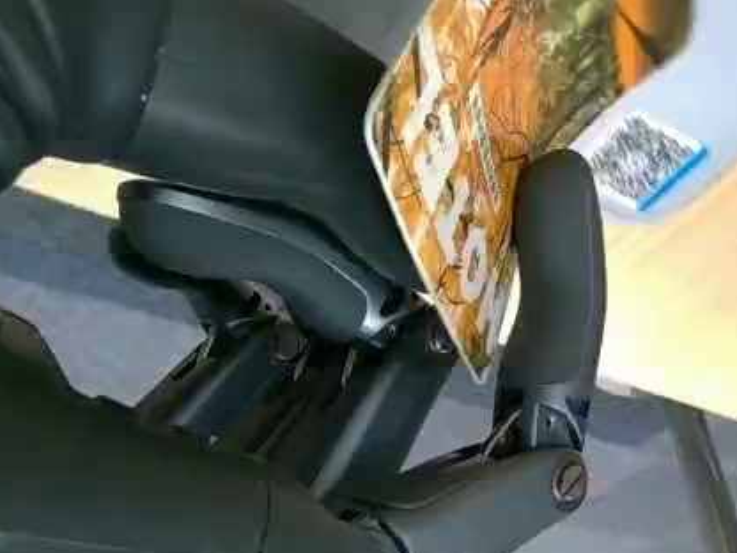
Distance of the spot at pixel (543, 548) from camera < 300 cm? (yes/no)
Yes.
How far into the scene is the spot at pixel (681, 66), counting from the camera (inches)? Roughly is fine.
6
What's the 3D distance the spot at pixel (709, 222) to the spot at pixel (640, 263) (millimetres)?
25
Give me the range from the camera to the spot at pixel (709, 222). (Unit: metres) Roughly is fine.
0.22
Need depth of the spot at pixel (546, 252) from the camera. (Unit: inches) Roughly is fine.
5
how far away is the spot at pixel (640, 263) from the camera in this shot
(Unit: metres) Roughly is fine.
0.23
